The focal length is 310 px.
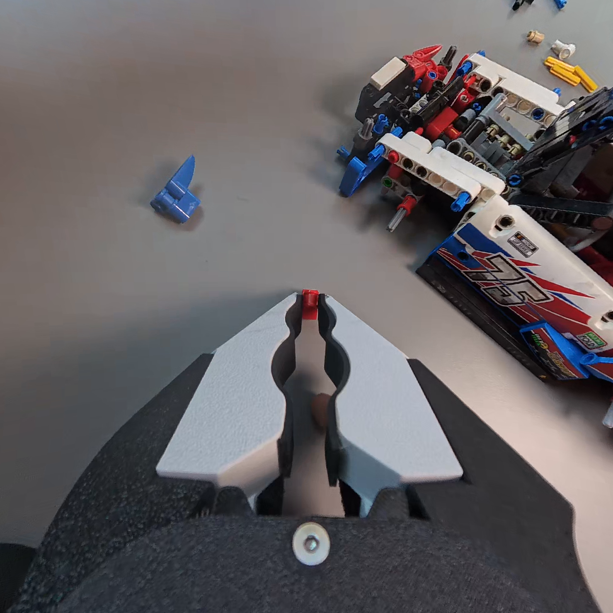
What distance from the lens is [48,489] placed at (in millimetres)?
124

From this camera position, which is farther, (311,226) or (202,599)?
(311,226)

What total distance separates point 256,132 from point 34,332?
0.152 metres

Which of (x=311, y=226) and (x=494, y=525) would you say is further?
(x=311, y=226)

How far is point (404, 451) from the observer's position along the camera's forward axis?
2.58 inches

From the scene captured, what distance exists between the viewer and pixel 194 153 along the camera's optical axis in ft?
0.582

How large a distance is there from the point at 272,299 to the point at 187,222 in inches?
2.34

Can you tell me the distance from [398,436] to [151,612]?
2.06 inches

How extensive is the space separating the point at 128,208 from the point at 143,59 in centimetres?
9.5

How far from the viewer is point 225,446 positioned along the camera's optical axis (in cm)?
6.7

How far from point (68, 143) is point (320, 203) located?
0.132m

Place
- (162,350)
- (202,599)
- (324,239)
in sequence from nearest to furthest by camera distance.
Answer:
(202,599)
(162,350)
(324,239)

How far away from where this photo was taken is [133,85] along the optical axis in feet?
0.600

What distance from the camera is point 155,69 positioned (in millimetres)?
188

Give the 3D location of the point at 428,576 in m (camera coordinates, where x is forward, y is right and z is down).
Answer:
(0.043, 0.018, 0.040)

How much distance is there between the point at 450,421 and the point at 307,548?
0.141ft

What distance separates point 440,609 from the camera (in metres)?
0.040

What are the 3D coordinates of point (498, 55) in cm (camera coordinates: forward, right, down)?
(23.9, 14.2, -18.5)

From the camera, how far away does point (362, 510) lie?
0.416ft

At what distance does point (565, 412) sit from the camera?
168 millimetres

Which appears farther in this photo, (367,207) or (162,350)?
(367,207)

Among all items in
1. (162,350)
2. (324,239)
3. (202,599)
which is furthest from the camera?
(324,239)

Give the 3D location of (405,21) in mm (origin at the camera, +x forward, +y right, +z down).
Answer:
(232, 71, -201)
